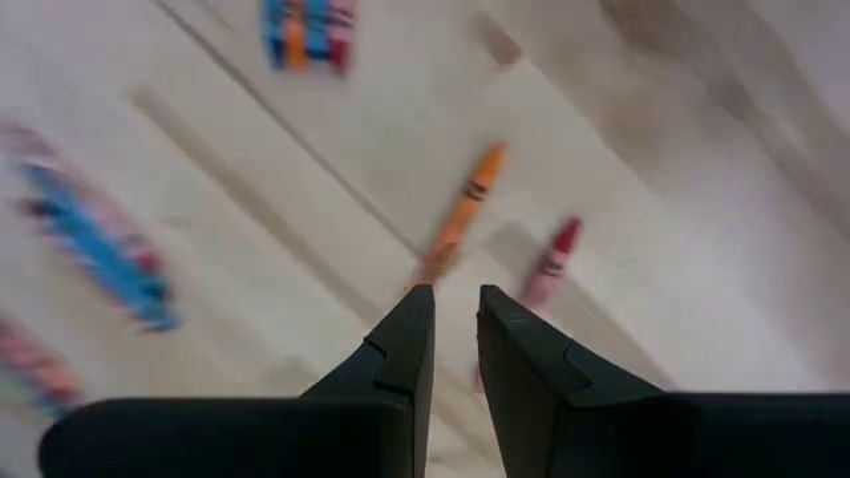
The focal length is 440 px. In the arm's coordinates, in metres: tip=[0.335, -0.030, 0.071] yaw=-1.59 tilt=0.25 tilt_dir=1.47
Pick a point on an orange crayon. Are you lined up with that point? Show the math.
Orange crayon: at (485, 174)
Where the gripper would land: (493, 223)
Gap right in the picture ≈ -0.004 m
Gap up in the picture ≈ 0.020 m
Picture right, in the arm's axes = (cos(yaw), sin(yaw)) = (cos(-1.59), sin(-1.59)) = (-0.019, -1.000)
Picture up, in the arm's axes = (-sin(yaw), cos(yaw)) = (1.000, -0.019)
Move = gap right × picture right + gap up × picture up = -0.004 × (-0.019, -1.000) + 0.020 × (1.000, -0.019) = (0.020, 0.004) m
Goal = tip + move = (0.335, -0.030) + (0.020, 0.004) = (0.355, -0.026) m
Distance to move = √(0.020² + 0.004²) = 0.02040 m
Lined up (within 0.02 m)? 0.02040 ≥ 0.02, so no
